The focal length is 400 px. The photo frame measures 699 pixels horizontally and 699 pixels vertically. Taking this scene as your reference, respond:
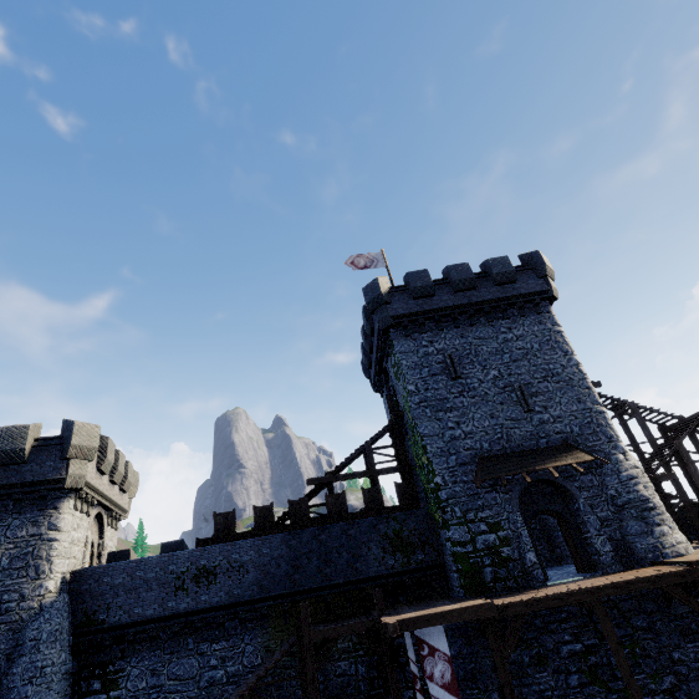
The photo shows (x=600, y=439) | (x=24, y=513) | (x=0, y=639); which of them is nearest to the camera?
(x=0, y=639)

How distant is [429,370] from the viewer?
22.5m

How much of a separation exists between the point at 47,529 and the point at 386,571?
52.3 ft

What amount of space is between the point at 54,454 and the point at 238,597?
11292mm

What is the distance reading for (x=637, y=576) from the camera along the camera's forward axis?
15.4 metres

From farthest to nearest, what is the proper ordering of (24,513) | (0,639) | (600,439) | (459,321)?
(459,321)
(600,439)
(24,513)
(0,639)

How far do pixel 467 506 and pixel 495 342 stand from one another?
9.32 meters

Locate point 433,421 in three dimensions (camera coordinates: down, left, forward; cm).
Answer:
(376, -437, 2115)

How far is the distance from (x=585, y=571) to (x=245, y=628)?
15.7 m

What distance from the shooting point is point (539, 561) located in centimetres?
1865

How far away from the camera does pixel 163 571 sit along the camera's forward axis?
61.4 ft

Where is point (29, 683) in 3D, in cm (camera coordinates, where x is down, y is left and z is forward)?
(1293, 1241, 1490)

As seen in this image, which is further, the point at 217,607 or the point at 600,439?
the point at 600,439

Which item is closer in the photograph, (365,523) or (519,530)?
(519,530)

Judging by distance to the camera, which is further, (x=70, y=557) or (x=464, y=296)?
(x=464, y=296)

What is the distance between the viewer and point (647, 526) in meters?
18.5

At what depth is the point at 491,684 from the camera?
597 inches

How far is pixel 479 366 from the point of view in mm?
22615

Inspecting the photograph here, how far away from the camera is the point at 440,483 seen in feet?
64.5

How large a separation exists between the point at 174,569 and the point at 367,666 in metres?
9.94

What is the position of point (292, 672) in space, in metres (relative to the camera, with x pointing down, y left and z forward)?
(14.39, 2.54, 17.72)

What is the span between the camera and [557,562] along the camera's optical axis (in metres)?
25.0

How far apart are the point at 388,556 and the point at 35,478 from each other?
17.4 metres
